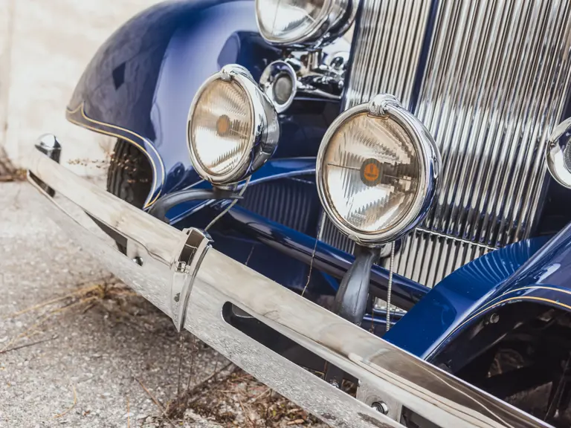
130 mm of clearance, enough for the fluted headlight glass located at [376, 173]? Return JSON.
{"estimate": false}
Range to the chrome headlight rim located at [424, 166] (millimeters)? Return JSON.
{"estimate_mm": 1143}
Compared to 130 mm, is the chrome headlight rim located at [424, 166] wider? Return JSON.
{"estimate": true}
